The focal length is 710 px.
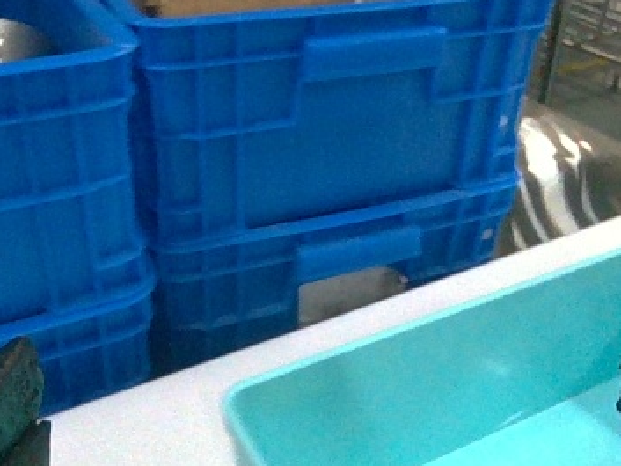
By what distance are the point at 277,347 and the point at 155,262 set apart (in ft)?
0.335

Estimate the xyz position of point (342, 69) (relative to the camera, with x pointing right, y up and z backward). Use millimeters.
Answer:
(20, 106, -457)

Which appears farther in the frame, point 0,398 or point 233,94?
point 233,94

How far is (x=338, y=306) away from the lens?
57.8 cm

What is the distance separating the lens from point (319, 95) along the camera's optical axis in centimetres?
47.3

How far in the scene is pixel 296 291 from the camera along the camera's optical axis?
1.803ft

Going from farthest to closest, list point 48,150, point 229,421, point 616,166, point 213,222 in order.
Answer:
point 616,166 > point 213,222 > point 48,150 > point 229,421

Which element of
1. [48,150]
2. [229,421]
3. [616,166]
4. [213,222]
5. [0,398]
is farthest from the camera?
[616,166]

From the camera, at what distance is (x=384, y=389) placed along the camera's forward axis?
1.162 feet

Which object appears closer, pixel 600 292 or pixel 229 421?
pixel 229 421

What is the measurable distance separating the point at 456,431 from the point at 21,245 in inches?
10.29

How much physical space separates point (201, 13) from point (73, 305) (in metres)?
0.198

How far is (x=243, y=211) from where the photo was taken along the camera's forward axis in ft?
1.607

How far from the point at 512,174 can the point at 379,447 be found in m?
0.303

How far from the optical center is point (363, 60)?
0.460 meters

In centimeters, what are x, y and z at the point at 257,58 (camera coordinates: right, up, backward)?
(-3.3, 10.9, -43.8)

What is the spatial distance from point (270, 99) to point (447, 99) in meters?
0.142

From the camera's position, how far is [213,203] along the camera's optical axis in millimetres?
480

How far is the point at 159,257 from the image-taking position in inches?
19.05

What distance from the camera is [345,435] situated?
354 millimetres

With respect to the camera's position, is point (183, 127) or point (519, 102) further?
point (519, 102)

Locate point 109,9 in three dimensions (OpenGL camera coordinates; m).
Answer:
(-0.128, 0.142, -0.440)

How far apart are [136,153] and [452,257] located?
28.0 cm
